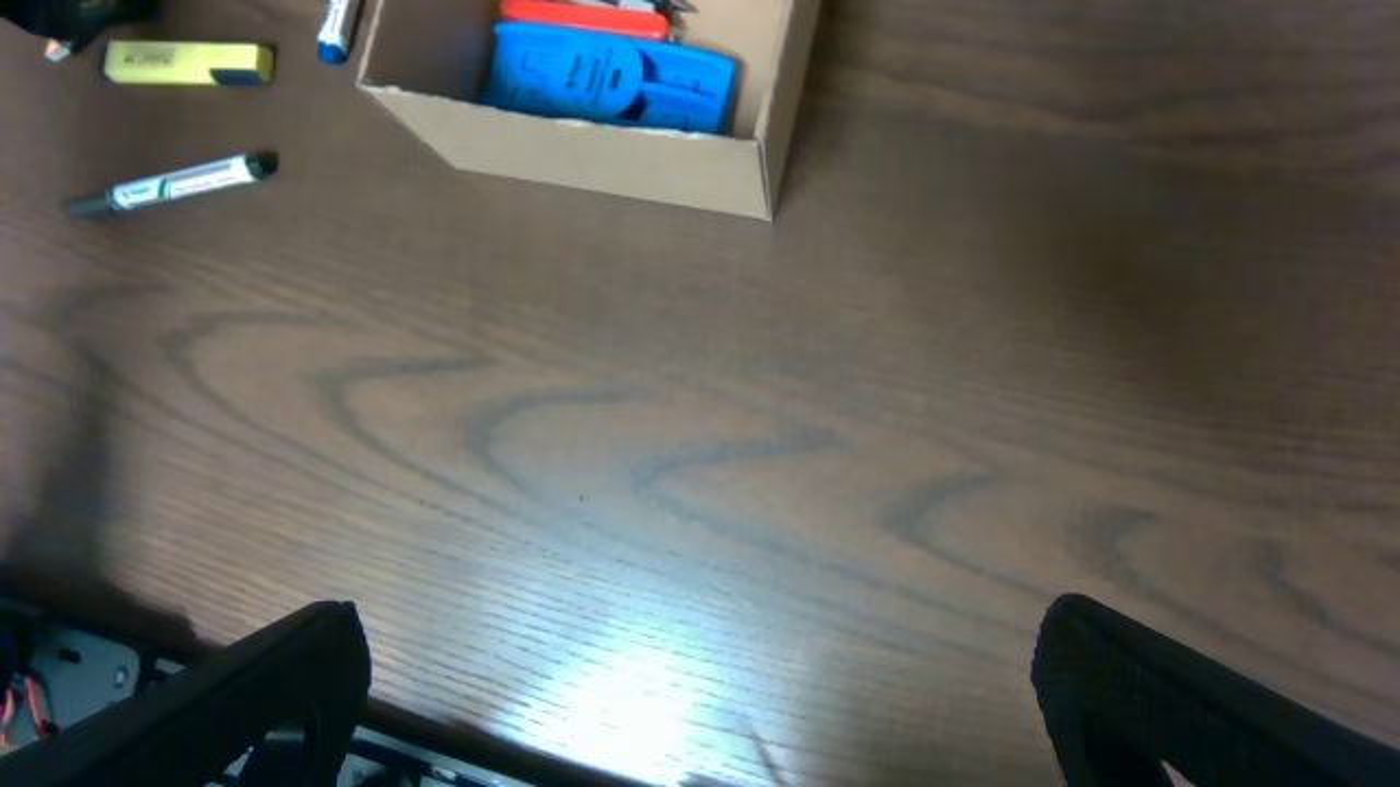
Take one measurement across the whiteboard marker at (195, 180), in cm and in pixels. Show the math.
Actual span ≈ 13.9 cm
Opposite edges: (68, 210), (277, 161)
Apparent span = √((277 - 68)² + (210 - 161)²) = 215 px
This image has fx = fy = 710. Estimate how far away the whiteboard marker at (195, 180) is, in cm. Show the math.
Depth = focal length · actual span / apparent span = 710 · 13.9 / 215 = 45.9 cm
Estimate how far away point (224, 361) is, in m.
0.429
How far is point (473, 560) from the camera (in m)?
0.393
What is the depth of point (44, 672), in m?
0.391
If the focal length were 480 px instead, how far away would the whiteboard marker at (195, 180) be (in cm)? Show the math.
Depth = focal length · actual span / apparent span = 480 · 13.9 / 215 = 31.0 cm
